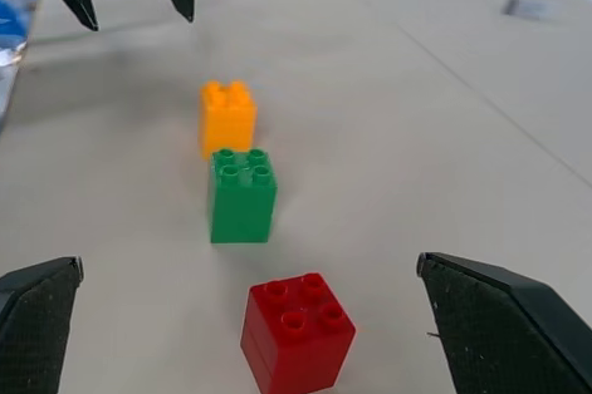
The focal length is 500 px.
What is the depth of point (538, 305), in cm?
7.2
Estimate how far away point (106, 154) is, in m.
0.324
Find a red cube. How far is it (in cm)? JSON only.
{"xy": [298, 334], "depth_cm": 17.9}
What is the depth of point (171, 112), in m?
0.371
